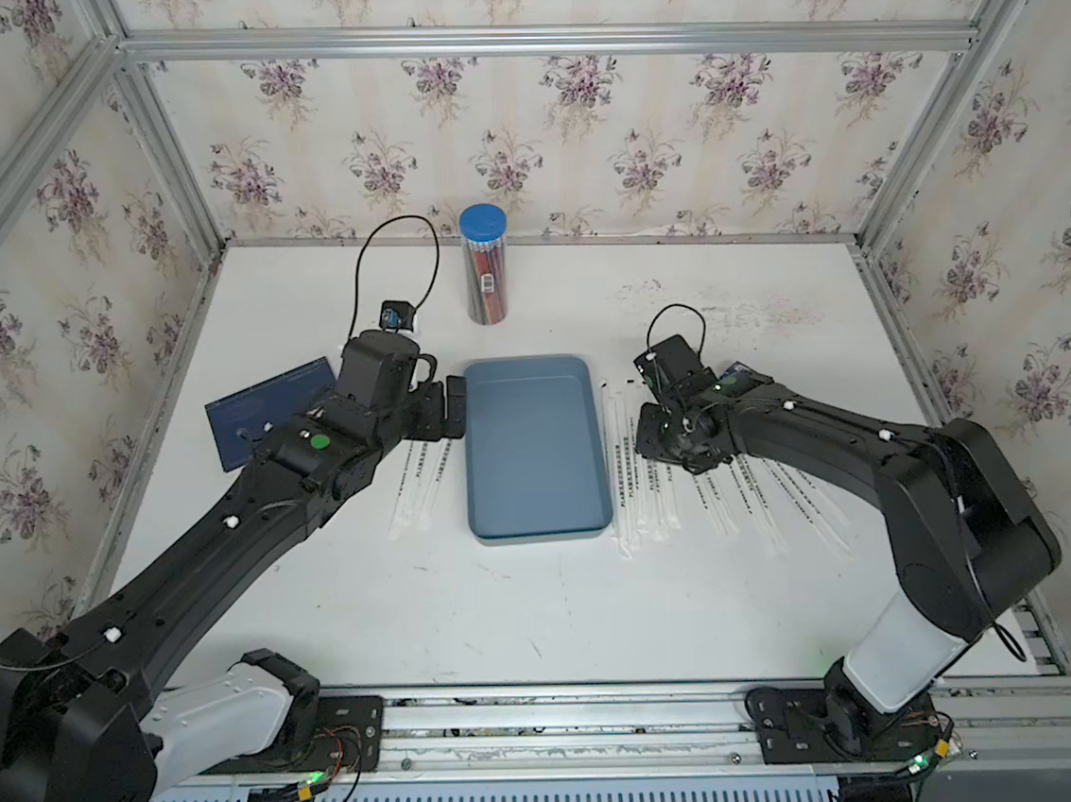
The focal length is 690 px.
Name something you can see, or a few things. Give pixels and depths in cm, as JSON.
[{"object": "pencil tube with blue lid", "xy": [484, 227], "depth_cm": 97.8}]
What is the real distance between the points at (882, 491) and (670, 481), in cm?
46.6
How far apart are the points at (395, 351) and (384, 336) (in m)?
0.038
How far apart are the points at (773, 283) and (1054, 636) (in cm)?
60.1
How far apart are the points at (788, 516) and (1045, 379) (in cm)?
38.2
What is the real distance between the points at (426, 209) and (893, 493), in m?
0.912
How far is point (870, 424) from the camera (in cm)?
55.6
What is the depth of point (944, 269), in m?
1.097
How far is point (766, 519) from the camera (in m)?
0.904
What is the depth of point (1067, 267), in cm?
87.5
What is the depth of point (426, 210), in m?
1.228
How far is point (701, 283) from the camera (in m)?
1.175
